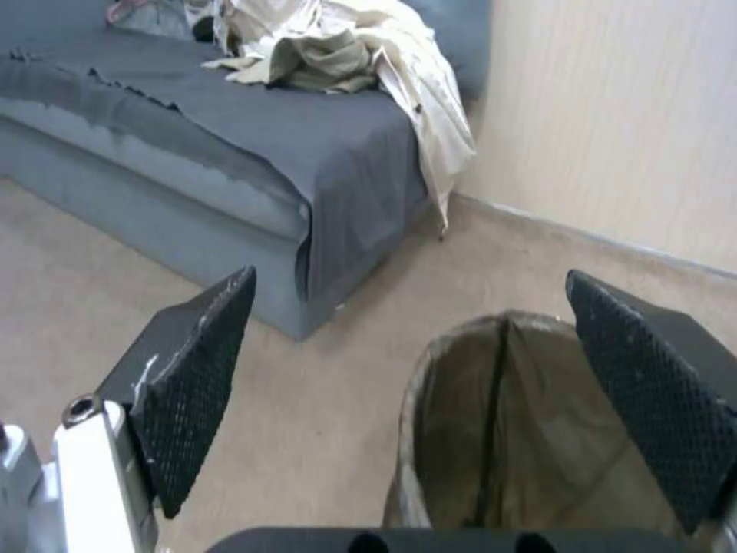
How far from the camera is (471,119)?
1.14 metres

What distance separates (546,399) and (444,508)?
0.453 feet

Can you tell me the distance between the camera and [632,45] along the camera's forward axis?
922 millimetres

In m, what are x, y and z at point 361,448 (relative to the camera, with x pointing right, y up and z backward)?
(-0.010, -0.184, -0.556)

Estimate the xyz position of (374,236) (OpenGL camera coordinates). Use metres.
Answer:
(0.012, 0.066, -0.734)

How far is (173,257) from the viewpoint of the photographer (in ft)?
2.63

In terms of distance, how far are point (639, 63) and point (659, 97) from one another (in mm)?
82

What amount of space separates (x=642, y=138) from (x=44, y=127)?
1465mm

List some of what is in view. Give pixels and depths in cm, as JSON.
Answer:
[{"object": "trash can", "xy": [507, 438], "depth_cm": 38.7}]

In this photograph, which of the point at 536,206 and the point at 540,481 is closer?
the point at 540,481

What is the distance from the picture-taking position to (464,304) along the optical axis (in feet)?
2.71

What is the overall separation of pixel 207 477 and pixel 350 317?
0.35m

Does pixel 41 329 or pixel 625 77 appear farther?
pixel 625 77

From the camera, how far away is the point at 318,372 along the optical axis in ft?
2.14

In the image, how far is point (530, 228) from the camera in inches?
43.84

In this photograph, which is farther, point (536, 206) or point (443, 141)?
point (536, 206)

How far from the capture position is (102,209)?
88.4cm

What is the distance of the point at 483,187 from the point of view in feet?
3.90
